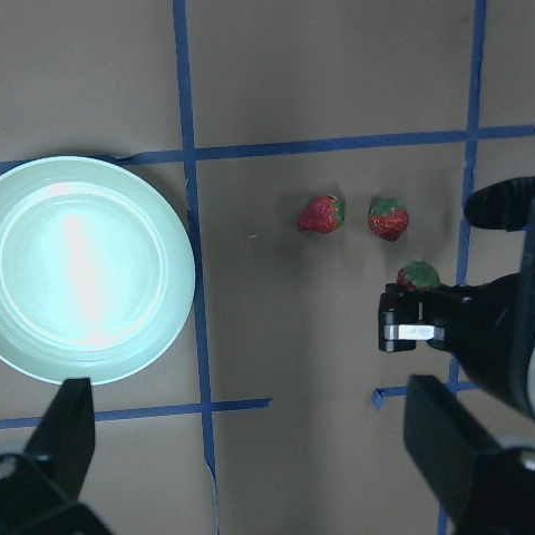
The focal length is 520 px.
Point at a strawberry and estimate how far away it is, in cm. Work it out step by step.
Pixel: (324, 216)
Opposite edges: (302, 215), (343, 215)
Size in the image = 343 − 302 = 41 px
Actual size ≈ 3.3 cm
Depth = focal length × actual size ÷ size in the image = 520 × 3.3 ÷ 41 = 41.9 cm
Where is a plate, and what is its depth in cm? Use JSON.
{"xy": [74, 261], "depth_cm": 44.5}
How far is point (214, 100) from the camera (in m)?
0.42
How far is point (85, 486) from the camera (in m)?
0.52
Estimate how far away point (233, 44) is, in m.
0.41
